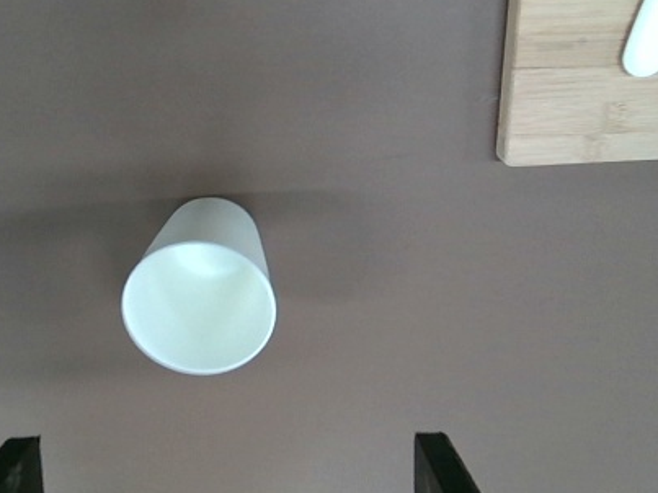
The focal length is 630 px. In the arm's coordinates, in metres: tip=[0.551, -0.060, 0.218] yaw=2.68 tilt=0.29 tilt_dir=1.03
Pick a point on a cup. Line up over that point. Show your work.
Cup: at (198, 302)
Going straight down, the gripper lands at: (254, 166)
Error right in the image ≈ -0.035 m
Error up in the image ≈ -0.077 m
Image right, in the arm's axes = (cos(yaw), sin(yaw)) = (cos(2.68), sin(2.68)) = (-0.895, 0.445)
Image up, in the arm's axes = (-sin(yaw), cos(yaw)) = (-0.445, -0.895)
Move = error right × image right + error up × image up = -0.035 × (-0.895, 0.445) + (-0.077) × (-0.445, -0.895) = (0.066, 0.053) m
New position = tip + move = (0.551, -0.060) + (0.066, 0.053) = (0.617, -0.007) m
Length of the move = √(0.066² + 0.053²) = 0.085 m
Already lined up (within 0.02 m)? 0.085 ≥ 0.02, so no
